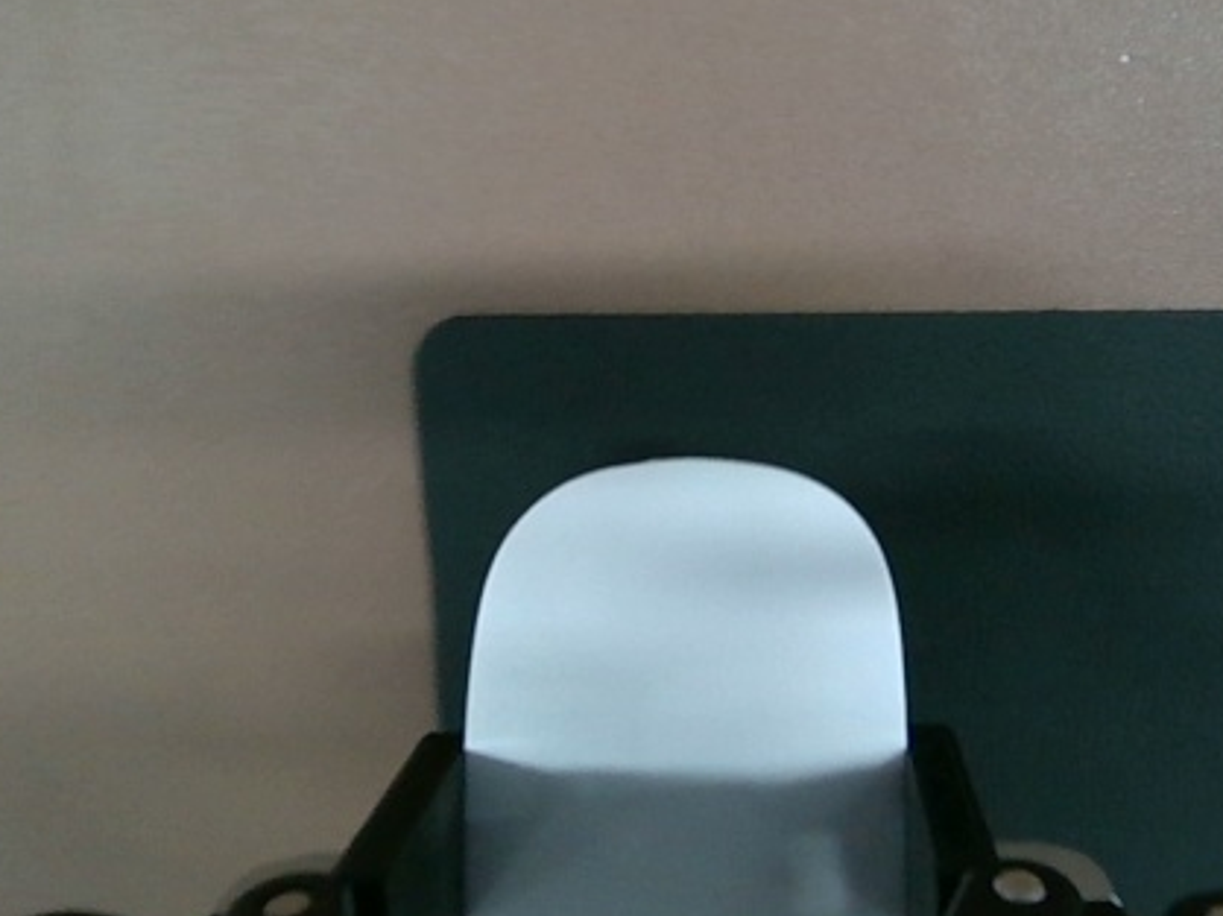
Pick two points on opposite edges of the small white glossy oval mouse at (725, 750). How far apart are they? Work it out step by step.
Physical size ≈ 5.7 cm
Edges: (466, 750), (908, 750)
Size in the image = 908 − 466 = 442 px
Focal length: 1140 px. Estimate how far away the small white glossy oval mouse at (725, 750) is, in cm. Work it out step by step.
Depth = focal length × physical size ÷ size in the image = 1140 × 5.7 ÷ 442 = 14.7 cm
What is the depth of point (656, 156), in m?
0.199
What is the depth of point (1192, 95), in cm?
18.6
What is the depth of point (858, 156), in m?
0.195
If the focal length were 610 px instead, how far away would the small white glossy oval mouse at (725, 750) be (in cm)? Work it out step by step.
Depth = focal length × physical size ÷ size in the image = 610 × 5.7 ÷ 442 = 7.9 cm
